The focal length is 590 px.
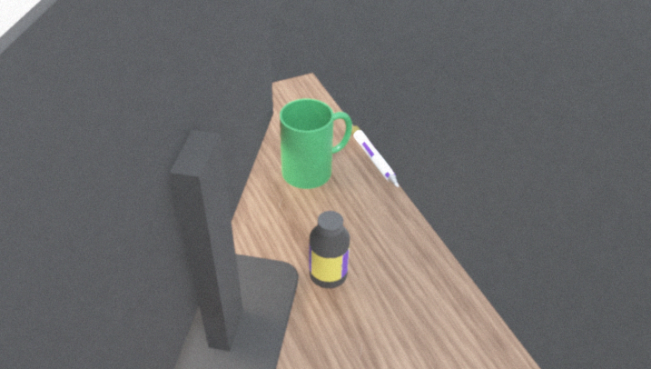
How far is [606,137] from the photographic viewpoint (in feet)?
6.958

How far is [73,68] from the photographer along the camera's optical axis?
1.040 ft

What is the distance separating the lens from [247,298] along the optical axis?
709mm

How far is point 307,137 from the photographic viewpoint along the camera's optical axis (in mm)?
793

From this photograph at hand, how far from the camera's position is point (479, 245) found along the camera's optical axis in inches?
68.92

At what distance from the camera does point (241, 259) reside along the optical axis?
75.1 cm

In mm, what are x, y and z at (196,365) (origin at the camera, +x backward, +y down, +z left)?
(-644, 199, 142)

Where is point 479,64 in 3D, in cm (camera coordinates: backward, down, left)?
(-244.4, -49.4, -63.3)

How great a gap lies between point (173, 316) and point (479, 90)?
1.984 m

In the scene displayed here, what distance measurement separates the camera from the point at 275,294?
2.341 feet

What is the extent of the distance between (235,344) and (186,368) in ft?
0.193

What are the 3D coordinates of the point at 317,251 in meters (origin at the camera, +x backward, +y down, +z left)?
(-0.693, 0.078, 0.010)

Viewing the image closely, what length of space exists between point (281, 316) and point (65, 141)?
1.390ft

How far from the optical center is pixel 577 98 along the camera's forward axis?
2.285m

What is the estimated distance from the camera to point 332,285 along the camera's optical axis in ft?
2.405

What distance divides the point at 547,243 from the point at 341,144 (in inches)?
43.65

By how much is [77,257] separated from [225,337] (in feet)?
1.040

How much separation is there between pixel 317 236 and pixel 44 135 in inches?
16.63
